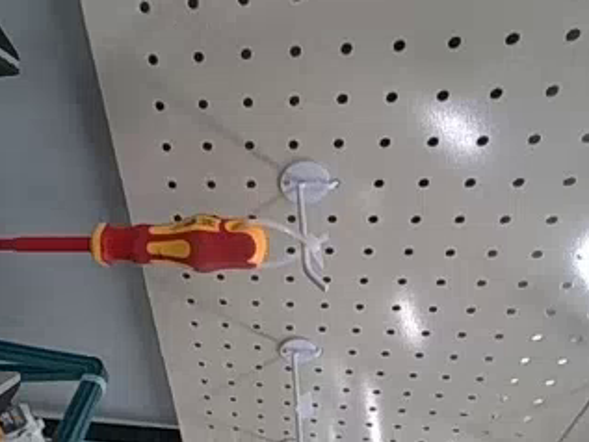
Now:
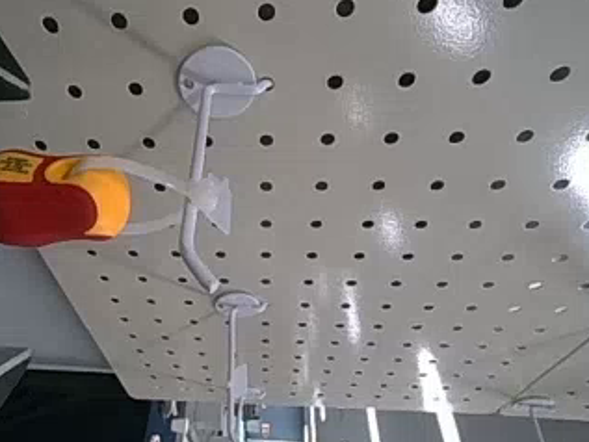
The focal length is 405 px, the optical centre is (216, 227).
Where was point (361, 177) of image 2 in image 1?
[396, 245]
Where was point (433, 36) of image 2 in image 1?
[438, 158]
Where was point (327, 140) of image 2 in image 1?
[373, 220]
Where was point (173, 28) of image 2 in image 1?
[282, 151]
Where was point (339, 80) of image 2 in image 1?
[381, 182]
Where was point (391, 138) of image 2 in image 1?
[415, 219]
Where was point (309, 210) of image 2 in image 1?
[359, 270]
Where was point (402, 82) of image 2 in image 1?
[420, 184]
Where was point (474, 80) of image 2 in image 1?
[466, 185]
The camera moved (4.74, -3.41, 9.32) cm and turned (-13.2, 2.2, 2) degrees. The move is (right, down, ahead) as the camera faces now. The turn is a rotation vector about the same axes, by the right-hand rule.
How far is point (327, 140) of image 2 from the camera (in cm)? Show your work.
Same point in image 1: (373, 220)
Lens distortion: small
With the camera's turn undone = (373, 220) rotated by (13.2, -2.2, -2) degrees = (358, 120)
Disparity in x = 358 − 327 = 31 px
Pixels from centre = 358 − 216 = 142 px
Depth = (focal length × move right − pixels from centre × move ahead) ÷ disparity = (405 × 4.74 − 142 × 9.32) ÷ 31 = (1919.7 − 1323.44) ÷ 31 = 596.26 ÷ 31 = 19.2 cm
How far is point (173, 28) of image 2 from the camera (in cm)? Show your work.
Same point in image 1: (282, 151)
Lens distortion: small
With the camera's turn undone = (282, 151) rotated by (13.2, -2.2, -2) degrees = (266, 47)
Disparity in x = 266 − 173 = 93 px
Pixels from centre = 266 − 216 = 50 px
Depth = (focal length × move right − pixels from centre × move ahead) ÷ disparity = (405 × 4.74 − 50 × 9.32) ÷ 93 = (1919.7 − 466) ÷ 93 = 1453.7 ÷ 93 = 15.6 cm
